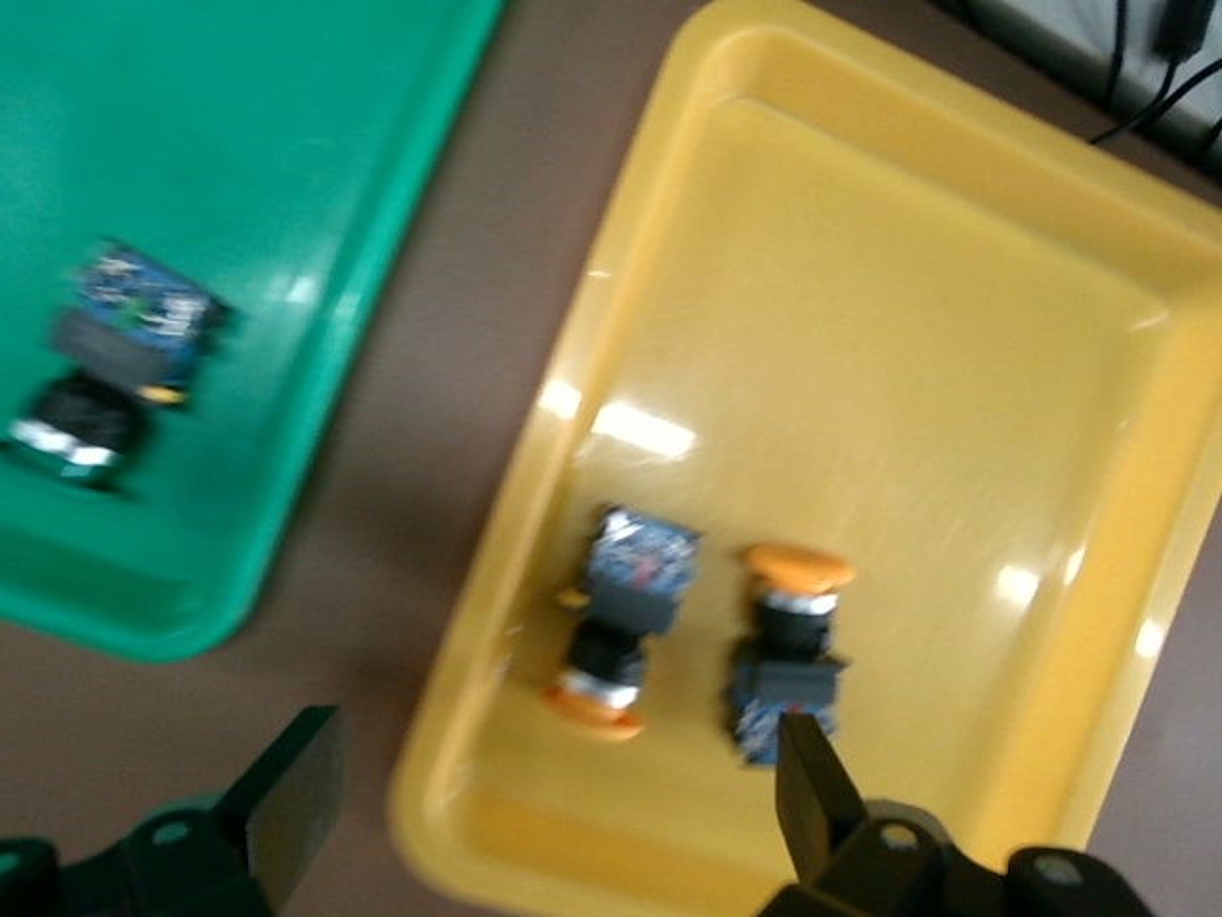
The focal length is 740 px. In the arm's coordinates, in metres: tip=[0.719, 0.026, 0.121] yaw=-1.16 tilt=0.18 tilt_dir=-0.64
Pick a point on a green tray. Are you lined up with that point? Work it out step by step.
Green tray: at (249, 142)
Spot straight below the gripper: (535, 612)
Gap right in the image ≈ -0.096 m
Gap up in the image ≈ 0.170 m
Image right, in the arm's axes = (cos(yaw), sin(yaw)) = (cos(-1.16), sin(-1.16)) = (0.399, -0.917)
Image up, in the arm's axes = (-sin(yaw), cos(yaw)) = (0.917, 0.399)
Move = gap right × image right + gap up × image up = -0.096 × (0.399, -0.917) + 0.170 × (0.917, 0.399) = (0.118, 0.156) m
New position = tip + move = (0.719, 0.026) + (0.118, 0.156) = (0.837, 0.182) m
Length of the move = √(0.118² + 0.156²) = 0.196 m
Lined up (within 0.02 m)? 0.196 ≥ 0.02, so no
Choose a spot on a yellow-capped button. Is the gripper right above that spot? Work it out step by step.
Yellow-capped button: at (791, 568)
Spot straight below the gripper: (535, 612)
Gap right in the image ≈ 0.094 m
Gap up in the image ≈ 0.016 m
Image right, in the arm's axes = (cos(yaw), sin(yaw)) = (cos(-1.16), sin(-1.16)) = (0.399, -0.917)
Image up, in the arm's axes = (-sin(yaw), cos(yaw)) = (0.917, 0.399)
Move = gap right × image right + gap up × image up = 0.094 × (0.399, -0.917) + 0.016 × (0.917, 0.399) = (0.052, -0.080) m
New position = tip + move = (0.719, 0.026) + (0.052, -0.080) = (0.771, -0.054) m
Length of the move = √(0.052² + (-0.080)²) = 0.095 m
Lined up (within 0.02 m)? 0.095 ≥ 0.02, so no
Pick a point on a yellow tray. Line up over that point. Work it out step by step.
Yellow tray: at (888, 325)
Spot straight below the gripper: (535, 612)
Gap right in the image ≈ 0.143 m
Gap up in the image ≈ 0.109 m
Image right, in the arm's axes = (cos(yaw), sin(yaw)) = (cos(-1.16), sin(-1.16)) = (0.399, -0.917)
Image up, in the arm's axes = (-sin(yaw), cos(yaw)) = (0.917, 0.399)
Move = gap right × image right + gap up × image up = 0.143 × (0.399, -0.917) + 0.109 × (0.917, 0.399) = (0.157, -0.088) m
New position = tip + move = (0.719, 0.026) + (0.157, -0.088) = (0.876, -0.062) m
Length of the move = √(0.157² + (-0.088)²) = 0.180 m
Lined up to begin with (within 0.02 m)? 0.180 ≥ 0.02, so no
